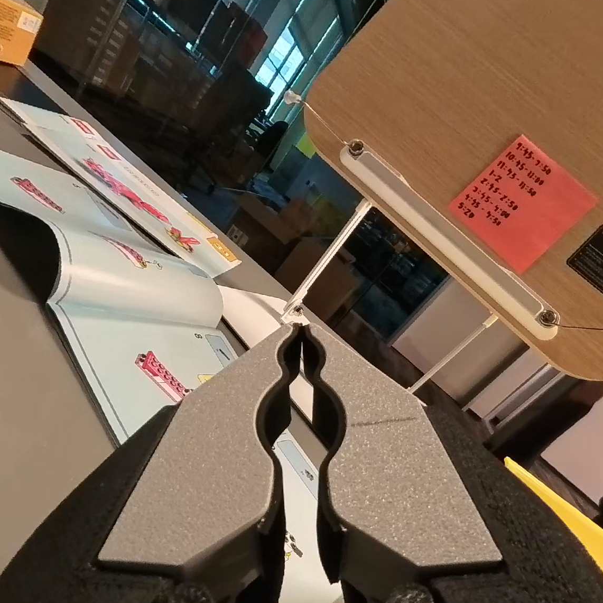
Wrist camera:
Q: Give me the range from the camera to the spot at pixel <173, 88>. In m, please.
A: around 4.165 m
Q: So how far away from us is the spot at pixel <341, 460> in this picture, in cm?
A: around 7.9 cm
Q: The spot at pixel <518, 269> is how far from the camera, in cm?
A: around 33.0 cm
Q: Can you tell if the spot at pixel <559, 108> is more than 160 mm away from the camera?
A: yes
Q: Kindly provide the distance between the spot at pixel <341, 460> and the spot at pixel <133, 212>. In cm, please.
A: around 37.6 cm
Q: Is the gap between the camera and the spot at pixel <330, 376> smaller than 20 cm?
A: yes
